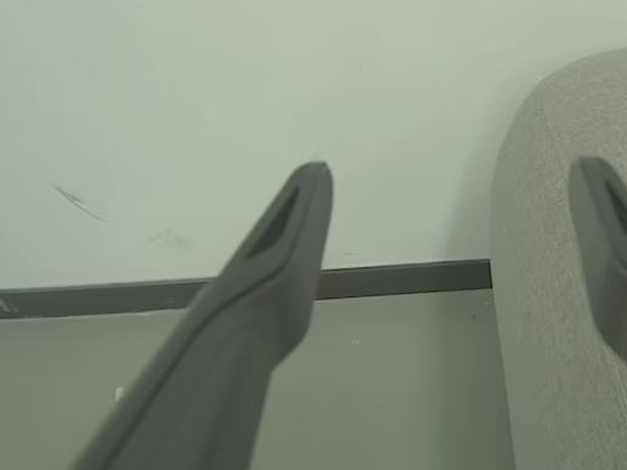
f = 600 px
The estimated depth of pixel (416, 57) from the camera is 19.0 in.
Pixel (99, 249) has a depth from the camera of 27.7 in.
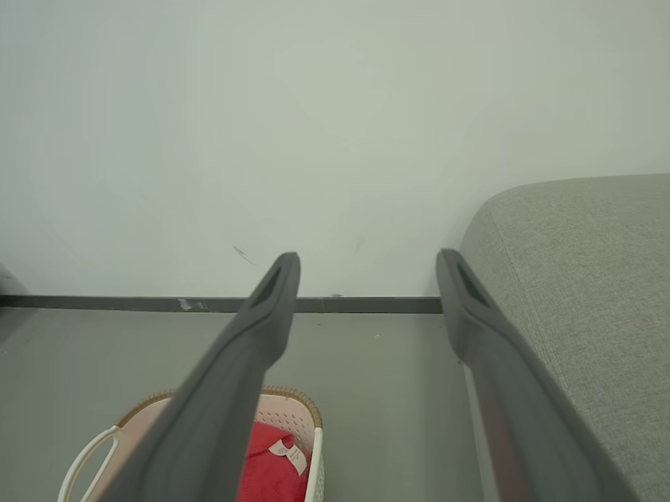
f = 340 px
The estimated depth of pixel (31, 148) from the camera is 26.2 in.
Pixel (246, 49) has a depth from the camera of 19.1 in.
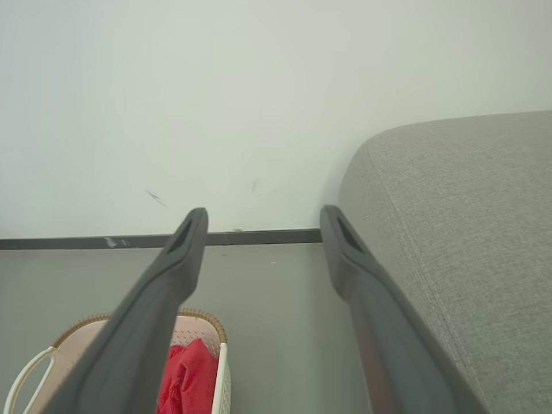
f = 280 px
The estimated depth of pixel (522, 95) from the camera is 18.4 in.
Pixel (503, 200) has a depth from the camera of 10.4 in.
